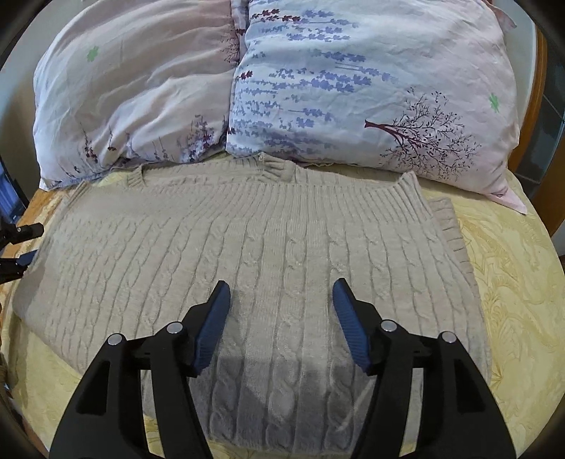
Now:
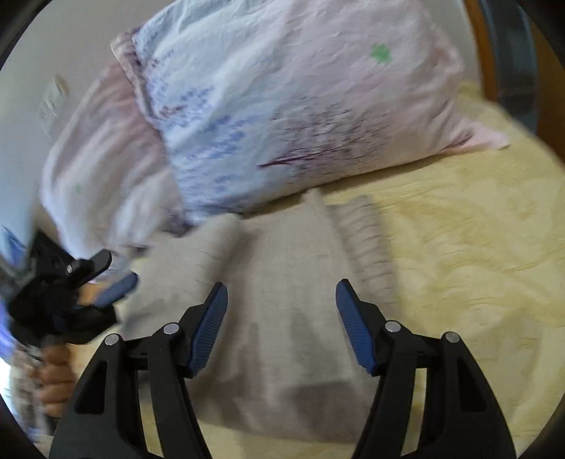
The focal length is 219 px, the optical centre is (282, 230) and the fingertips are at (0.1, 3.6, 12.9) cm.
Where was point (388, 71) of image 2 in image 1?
[494, 117]
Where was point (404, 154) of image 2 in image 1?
[471, 183]
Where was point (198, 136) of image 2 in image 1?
[313, 56]
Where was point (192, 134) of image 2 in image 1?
[306, 50]
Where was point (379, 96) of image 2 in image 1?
[483, 131]
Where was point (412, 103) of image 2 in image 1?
[495, 149]
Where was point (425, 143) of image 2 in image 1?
[486, 183]
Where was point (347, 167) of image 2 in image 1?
[434, 169]
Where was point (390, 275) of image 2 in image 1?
[474, 275]
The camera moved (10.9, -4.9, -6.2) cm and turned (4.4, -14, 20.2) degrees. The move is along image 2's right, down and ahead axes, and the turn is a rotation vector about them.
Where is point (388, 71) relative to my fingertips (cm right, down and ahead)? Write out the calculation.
Match in image 1: (494, 117)
Lens distortion: too large to triangulate
Depth by eye: about 14.9 cm
Right of the camera: about 10.1 cm
Down from the camera: about -15.1 cm
From the fingertips = (right, down, depth) - fingertips = (10.1, -15.1, 14.9) - (0.1, 3.6, 12.9) = (10.0, -18.7, 2.0) cm
Between the fingers? no
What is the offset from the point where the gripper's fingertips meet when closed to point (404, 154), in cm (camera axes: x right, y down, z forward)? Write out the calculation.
Match in image 1: (471, 183)
Lens distortion: too large to triangulate
Depth by eye: about 19.8 cm
Right of the camera: about 13.2 cm
Down from the camera: about -8.1 cm
From the fingertips = (right, down, depth) - fingertips = (13.2, -8.1, 19.8) - (0.1, 3.6, 12.9) = (13.1, -11.7, 6.9) cm
Between the fingers? no
